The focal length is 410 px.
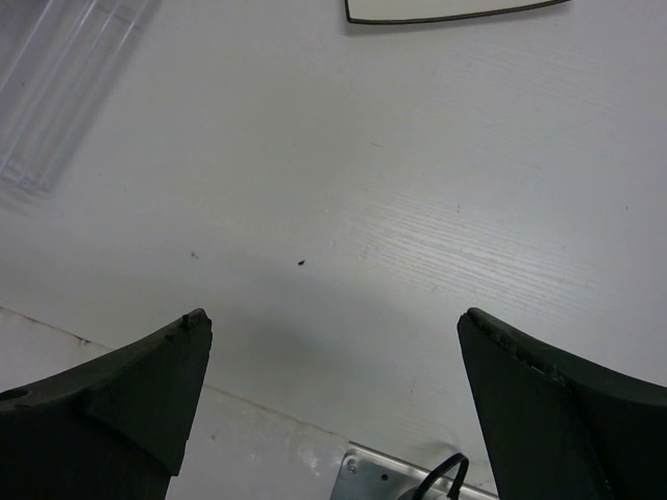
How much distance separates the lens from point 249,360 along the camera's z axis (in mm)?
389

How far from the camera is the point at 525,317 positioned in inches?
14.55

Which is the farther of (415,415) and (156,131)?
(156,131)

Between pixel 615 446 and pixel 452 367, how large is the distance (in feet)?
1.058

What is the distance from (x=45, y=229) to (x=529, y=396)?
1.538 feet

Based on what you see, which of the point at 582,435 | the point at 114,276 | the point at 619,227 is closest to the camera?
the point at 582,435

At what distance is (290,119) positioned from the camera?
394mm

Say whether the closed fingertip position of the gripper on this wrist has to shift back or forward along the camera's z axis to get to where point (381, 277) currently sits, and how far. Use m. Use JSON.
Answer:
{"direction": "forward", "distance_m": 0.233}

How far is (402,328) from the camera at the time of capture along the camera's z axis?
37.8cm

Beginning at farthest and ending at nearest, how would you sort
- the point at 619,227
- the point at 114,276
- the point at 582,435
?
1. the point at 114,276
2. the point at 619,227
3. the point at 582,435

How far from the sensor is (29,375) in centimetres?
40.3

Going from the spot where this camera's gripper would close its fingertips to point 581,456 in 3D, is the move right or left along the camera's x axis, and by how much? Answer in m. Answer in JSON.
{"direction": "right", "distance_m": 0.047}

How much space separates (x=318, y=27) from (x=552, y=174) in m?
0.262

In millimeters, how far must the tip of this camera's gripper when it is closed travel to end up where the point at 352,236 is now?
240

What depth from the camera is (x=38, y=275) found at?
40.9cm

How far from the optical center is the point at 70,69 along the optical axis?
0.414 m

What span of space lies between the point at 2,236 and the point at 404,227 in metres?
0.406

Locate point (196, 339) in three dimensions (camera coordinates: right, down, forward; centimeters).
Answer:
(-4.6, 2.8, 13.3)

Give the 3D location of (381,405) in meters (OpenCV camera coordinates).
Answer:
(0.040, 0.141, 0.377)

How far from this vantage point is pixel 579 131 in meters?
0.372

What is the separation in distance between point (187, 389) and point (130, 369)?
0.037 metres

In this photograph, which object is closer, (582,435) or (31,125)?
(582,435)

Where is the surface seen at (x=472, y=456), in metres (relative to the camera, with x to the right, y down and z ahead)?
(0.122, 0.185, 0.369)

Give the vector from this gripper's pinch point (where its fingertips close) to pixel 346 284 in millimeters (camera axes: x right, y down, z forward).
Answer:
(9, 7, 235)

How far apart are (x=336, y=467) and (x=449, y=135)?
1.065 feet

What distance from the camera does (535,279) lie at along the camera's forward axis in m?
0.370

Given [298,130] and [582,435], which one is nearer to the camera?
[582,435]
